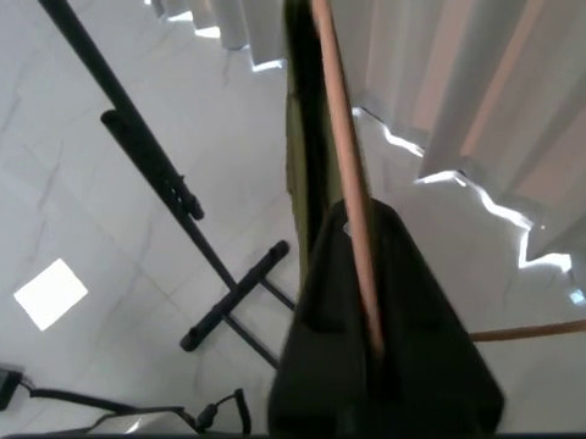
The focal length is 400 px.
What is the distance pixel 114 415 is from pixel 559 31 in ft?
4.368

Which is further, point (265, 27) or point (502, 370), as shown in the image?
point (265, 27)

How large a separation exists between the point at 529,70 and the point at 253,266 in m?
0.874

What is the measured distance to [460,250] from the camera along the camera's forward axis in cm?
116.9

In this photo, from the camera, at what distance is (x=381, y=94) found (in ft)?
4.171

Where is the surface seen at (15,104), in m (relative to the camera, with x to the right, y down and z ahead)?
(-1.078, -0.449, 1.625)

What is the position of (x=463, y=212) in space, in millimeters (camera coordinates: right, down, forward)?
(540, -22, 1226)

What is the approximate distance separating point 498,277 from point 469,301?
122 millimetres

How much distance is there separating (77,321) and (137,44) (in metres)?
1.173

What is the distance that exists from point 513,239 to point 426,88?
0.530 m

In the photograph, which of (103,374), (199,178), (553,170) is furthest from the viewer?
(199,178)

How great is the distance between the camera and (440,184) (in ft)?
4.197

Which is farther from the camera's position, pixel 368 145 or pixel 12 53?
pixel 12 53

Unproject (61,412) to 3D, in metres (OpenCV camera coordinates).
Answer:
(-0.592, 0.498, 1.063)

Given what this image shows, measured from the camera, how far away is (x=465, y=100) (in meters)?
0.993

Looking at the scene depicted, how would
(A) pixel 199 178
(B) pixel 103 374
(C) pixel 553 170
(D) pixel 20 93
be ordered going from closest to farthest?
(C) pixel 553 170
(B) pixel 103 374
(A) pixel 199 178
(D) pixel 20 93

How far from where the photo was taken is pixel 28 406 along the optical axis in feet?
3.520

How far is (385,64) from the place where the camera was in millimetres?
1154

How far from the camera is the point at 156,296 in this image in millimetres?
1198

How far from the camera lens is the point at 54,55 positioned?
1.750m

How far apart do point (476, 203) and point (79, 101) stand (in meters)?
1.516

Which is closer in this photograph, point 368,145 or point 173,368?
point 173,368

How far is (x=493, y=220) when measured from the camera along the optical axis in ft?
3.941
